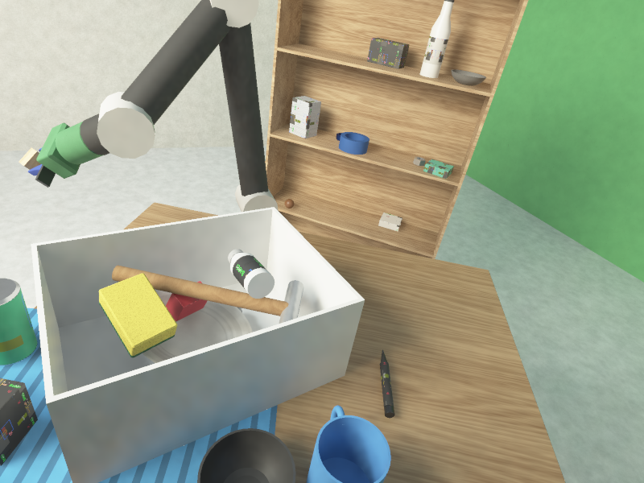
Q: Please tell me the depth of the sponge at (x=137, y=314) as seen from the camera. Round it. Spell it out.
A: Fifty-six centimetres.
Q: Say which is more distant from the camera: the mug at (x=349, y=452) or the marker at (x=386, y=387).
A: The marker.
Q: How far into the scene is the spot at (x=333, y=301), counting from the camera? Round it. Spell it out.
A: Sixty-seven centimetres.
